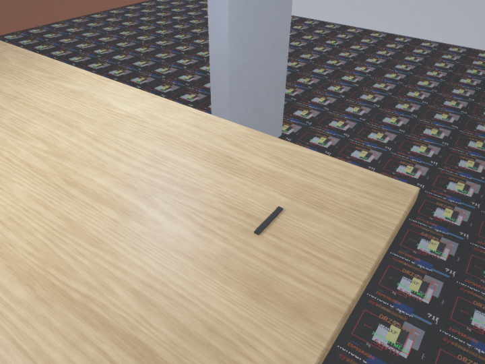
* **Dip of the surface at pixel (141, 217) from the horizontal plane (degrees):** 0
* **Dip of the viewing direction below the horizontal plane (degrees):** 36
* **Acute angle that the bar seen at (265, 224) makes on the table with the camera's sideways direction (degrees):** 55
